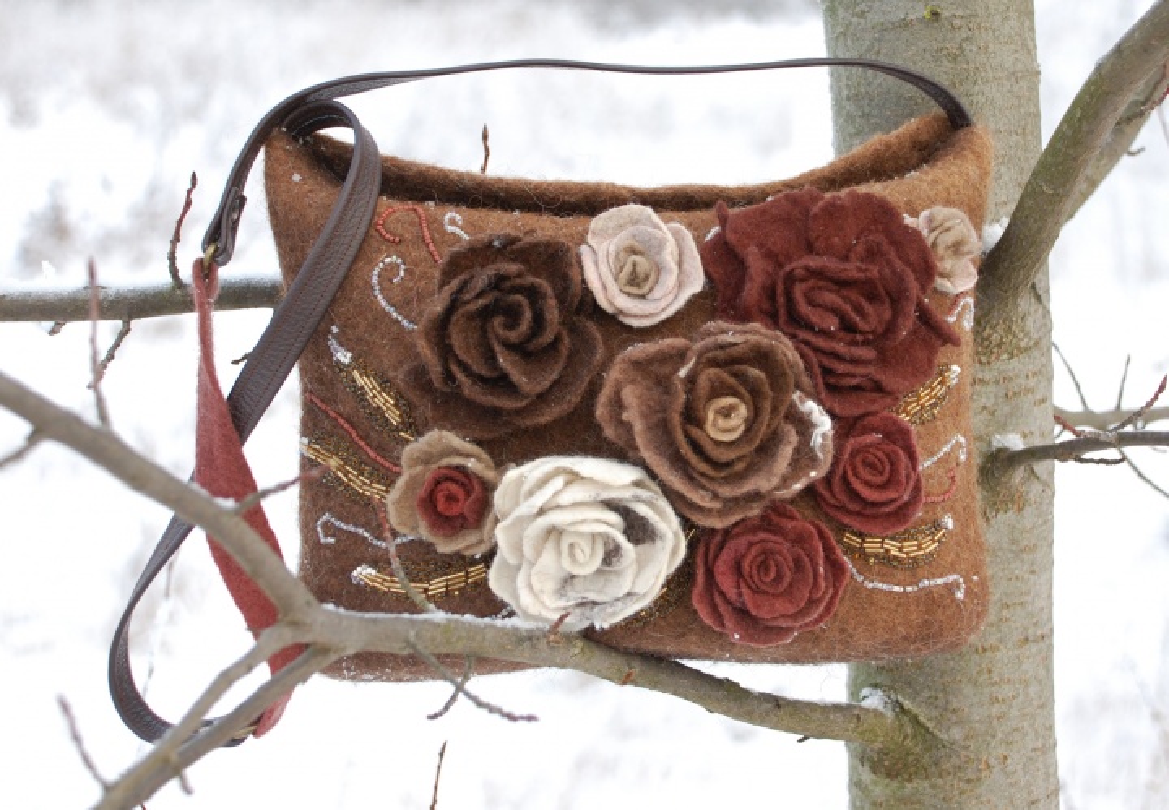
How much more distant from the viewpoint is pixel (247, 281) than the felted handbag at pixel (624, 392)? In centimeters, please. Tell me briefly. Estimated 21.1 cm.
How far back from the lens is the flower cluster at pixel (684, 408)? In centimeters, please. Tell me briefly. Estimated at 77.9 cm.
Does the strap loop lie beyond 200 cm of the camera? no
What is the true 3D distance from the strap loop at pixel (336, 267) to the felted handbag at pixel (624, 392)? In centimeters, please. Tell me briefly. It comes to 14.9 cm.
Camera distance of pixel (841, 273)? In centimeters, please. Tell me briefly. The camera is 81.2 cm from pixel (841, 273).
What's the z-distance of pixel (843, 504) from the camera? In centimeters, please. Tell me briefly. Its depth is about 82.2 cm.
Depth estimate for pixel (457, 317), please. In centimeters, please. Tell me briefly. The depth is 78.7 cm.
